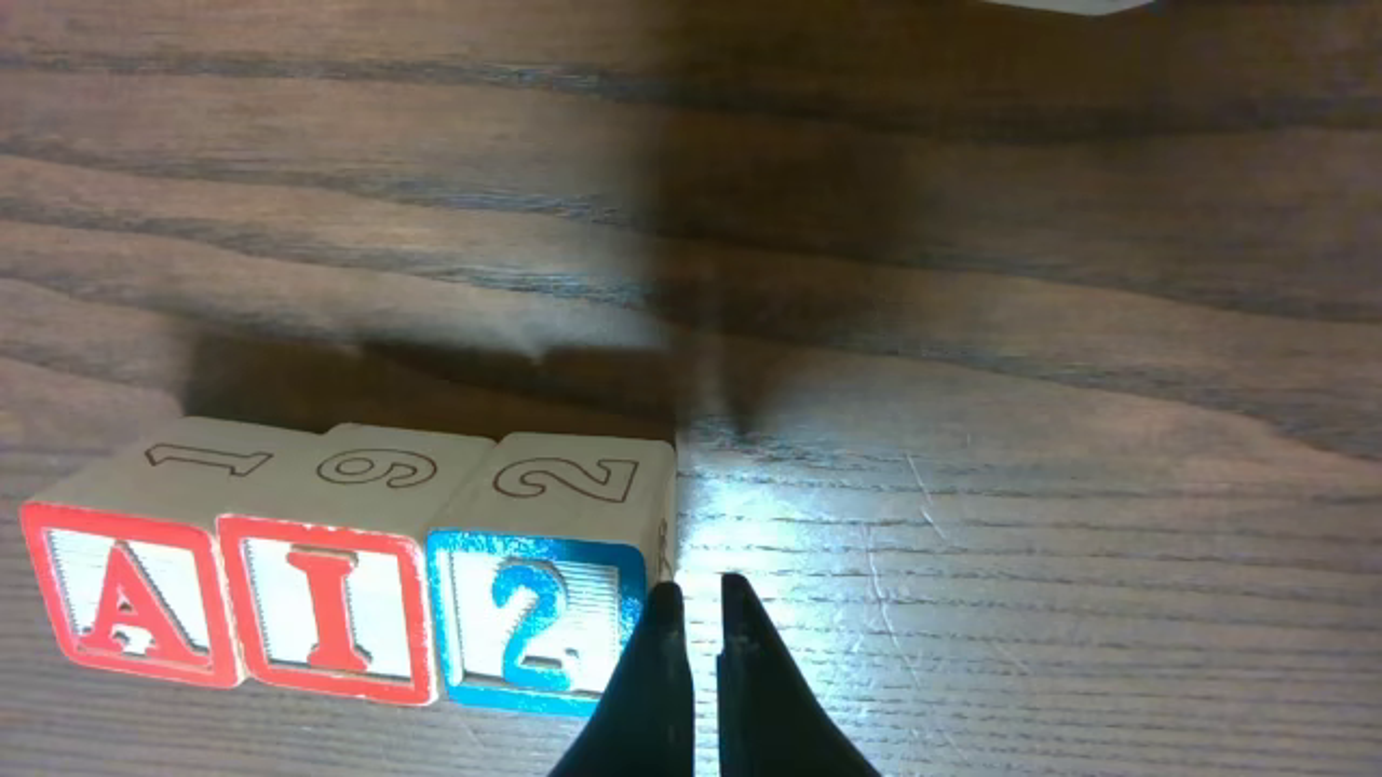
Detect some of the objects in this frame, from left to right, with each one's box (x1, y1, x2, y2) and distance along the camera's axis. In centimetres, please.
- wooden alphabet block: [22, 419, 315, 689], 9.8 cm
- wooden alphabet block: [218, 425, 494, 704], 9.5 cm
- wooden alphabet block: [428, 434, 676, 714], 9.2 cm

